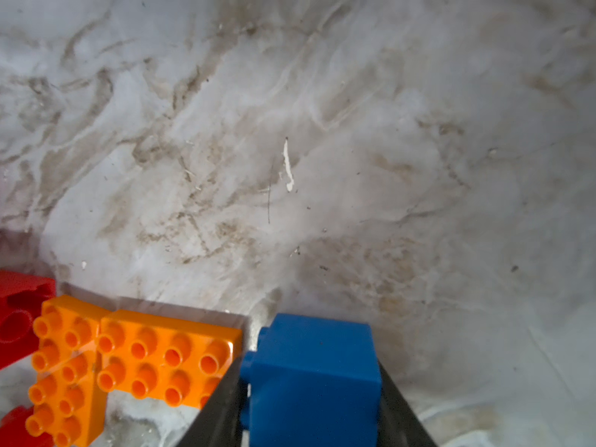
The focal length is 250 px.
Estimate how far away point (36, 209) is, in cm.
12.6
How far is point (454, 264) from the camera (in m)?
0.095
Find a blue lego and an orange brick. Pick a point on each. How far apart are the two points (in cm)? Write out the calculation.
Blue lego: at (311, 374), depth: about 7.3 cm
Orange brick: at (168, 358), depth: about 10.6 cm
Difference in the image plane: about 6.0 cm
Depth difference = 10.6 - 7.3 = 3.3 cm
Total distance = sqrt(difference in the image plane^2 + depth difference^2) = sqrt(6.0^2 + 3.3^2) = 6.8 cm
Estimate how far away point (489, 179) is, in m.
0.090
